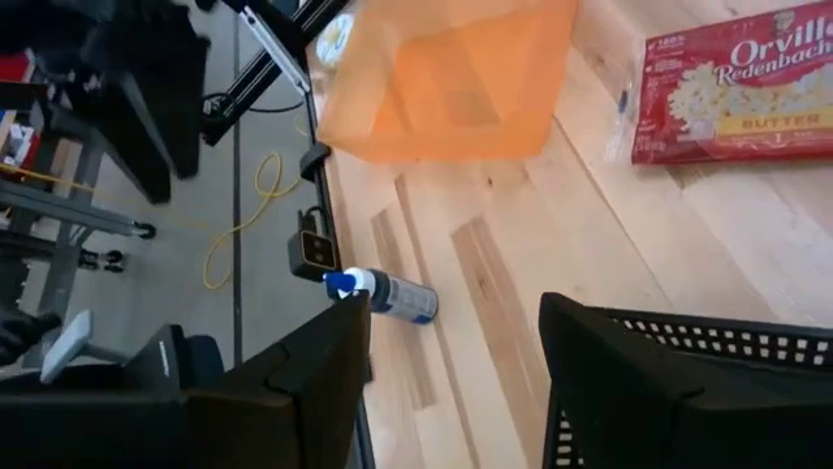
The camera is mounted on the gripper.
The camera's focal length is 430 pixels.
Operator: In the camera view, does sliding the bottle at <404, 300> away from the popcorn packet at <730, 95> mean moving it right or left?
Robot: Left.
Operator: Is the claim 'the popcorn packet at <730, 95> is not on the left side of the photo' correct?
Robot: Yes.
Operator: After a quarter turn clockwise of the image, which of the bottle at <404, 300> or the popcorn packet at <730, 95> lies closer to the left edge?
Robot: The bottle.
